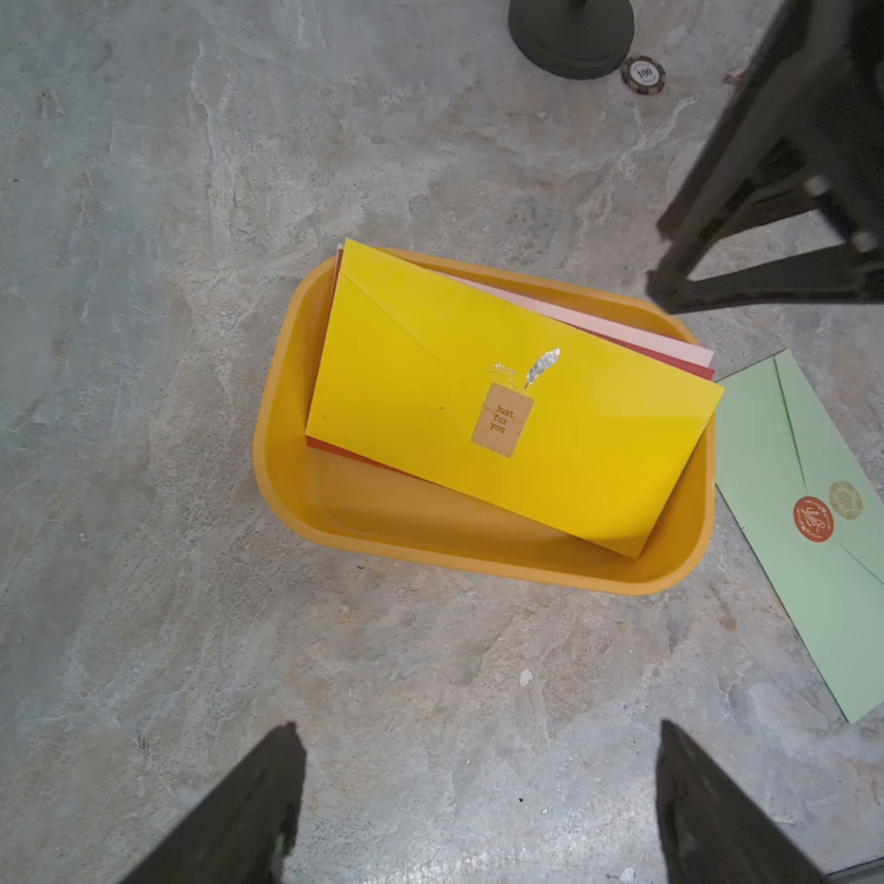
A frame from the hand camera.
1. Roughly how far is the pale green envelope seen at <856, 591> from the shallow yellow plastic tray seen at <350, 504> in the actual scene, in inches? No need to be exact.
The distance is about 13 in.
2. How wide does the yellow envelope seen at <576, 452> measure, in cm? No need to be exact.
10 cm or so.
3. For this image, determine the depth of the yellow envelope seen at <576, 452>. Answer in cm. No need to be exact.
28 cm.
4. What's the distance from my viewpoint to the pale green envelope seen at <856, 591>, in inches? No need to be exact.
Estimated at 13 in.
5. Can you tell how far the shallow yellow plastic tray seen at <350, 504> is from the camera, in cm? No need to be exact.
Approximately 30 cm.
